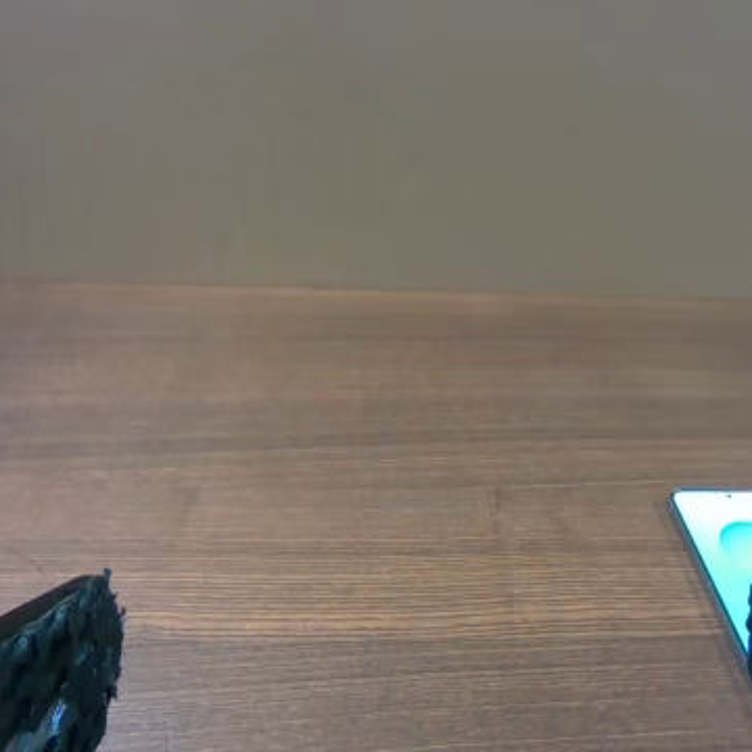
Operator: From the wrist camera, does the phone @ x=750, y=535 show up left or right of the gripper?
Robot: right
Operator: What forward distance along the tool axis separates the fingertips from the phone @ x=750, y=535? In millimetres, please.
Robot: 214 millimetres
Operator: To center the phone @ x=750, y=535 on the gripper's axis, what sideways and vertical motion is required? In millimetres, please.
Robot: right by 161 millimetres, then down by 160 millimetres
